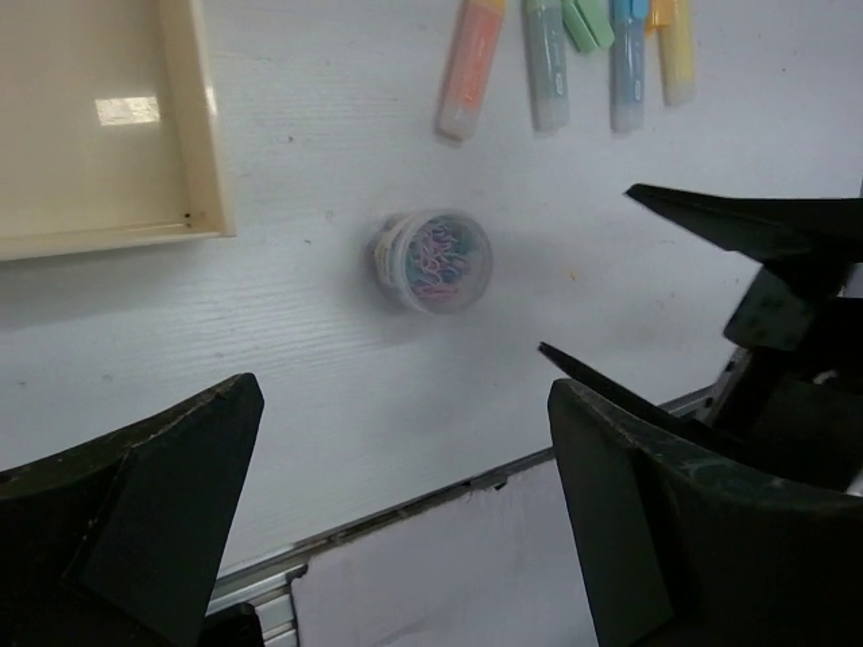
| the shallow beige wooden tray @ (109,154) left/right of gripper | Left. |
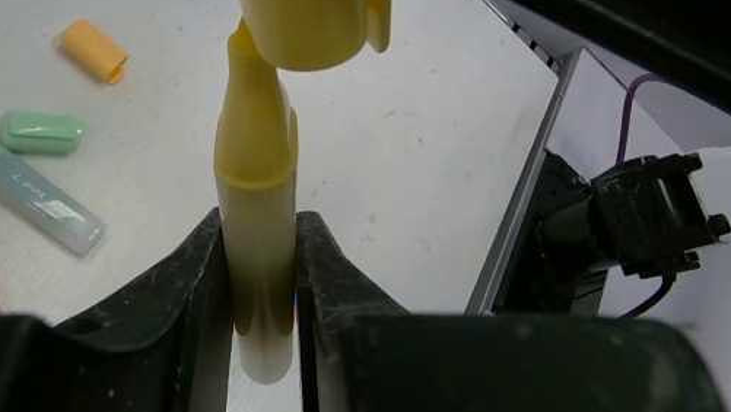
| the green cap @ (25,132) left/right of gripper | Left. |
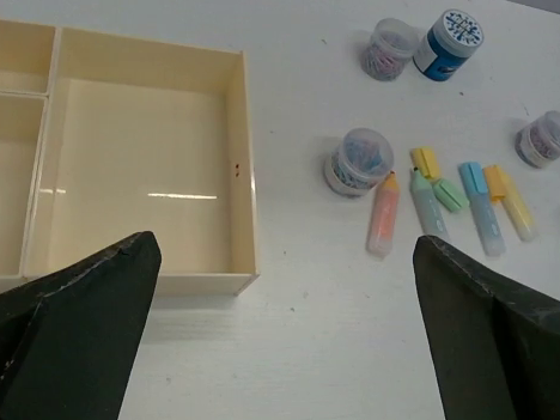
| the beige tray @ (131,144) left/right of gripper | Left. |
